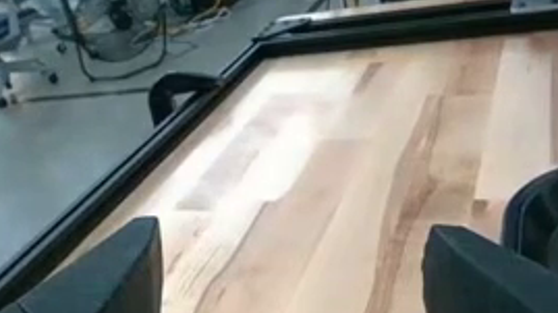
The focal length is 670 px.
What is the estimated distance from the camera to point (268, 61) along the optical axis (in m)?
0.794

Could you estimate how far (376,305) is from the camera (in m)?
0.372

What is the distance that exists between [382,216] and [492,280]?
0.367m

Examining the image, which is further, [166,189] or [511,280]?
[166,189]

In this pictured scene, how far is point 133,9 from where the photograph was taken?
405.5 centimetres

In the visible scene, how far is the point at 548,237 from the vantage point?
384 mm

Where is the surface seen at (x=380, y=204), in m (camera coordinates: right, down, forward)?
(0.068, 0.032, 0.463)

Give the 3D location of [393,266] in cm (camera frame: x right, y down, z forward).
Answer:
(6.5, 6.4, 39.9)

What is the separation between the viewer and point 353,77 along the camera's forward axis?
2.246ft

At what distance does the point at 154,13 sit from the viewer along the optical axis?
4.170m

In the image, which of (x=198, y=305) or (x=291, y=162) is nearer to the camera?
(x=198, y=305)

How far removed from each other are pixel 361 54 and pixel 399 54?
45 mm

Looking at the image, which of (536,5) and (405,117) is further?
(536,5)

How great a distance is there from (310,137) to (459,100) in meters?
0.131

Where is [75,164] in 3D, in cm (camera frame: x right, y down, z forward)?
(-85.4, 3.4, 276.5)

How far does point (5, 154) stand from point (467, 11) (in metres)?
2.765

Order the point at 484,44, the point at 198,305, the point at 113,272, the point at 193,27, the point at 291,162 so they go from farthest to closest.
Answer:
the point at 193,27, the point at 484,44, the point at 291,162, the point at 198,305, the point at 113,272

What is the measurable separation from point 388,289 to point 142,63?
3632 millimetres

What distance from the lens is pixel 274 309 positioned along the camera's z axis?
1.266 ft

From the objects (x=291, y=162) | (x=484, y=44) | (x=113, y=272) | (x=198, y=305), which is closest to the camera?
(x=113, y=272)

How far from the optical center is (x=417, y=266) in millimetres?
394

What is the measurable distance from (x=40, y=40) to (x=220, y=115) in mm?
3827

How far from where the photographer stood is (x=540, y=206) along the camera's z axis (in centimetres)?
39.1
